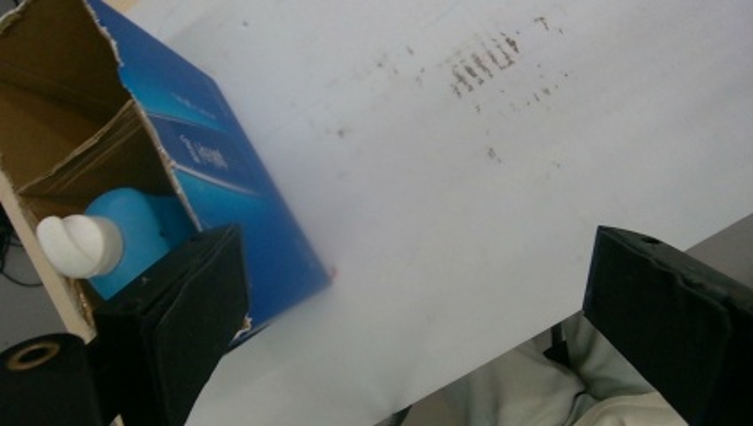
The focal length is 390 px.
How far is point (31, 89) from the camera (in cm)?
29.0
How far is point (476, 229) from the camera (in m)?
0.35
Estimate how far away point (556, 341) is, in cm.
53.6
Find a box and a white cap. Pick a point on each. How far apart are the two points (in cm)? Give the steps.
Box: at (118, 119), depth ≈ 23.0 cm
White cap: at (79, 238), depth ≈ 19.2 cm
Gap in the image plane ≈ 6.9 cm
Depth gap = 23.0 − 19.2 = 3.8 cm
Straight-line distance = √(gap in the image plane² + depth gap²) = √(6.9² + 3.8²) = 7.9 cm
